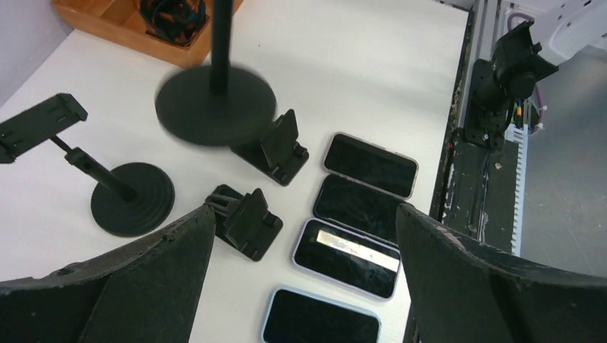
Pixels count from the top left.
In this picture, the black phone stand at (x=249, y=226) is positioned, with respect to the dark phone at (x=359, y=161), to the left.
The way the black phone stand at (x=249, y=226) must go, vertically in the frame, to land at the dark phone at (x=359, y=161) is up.
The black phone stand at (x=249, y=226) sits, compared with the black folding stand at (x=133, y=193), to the right in the photo.
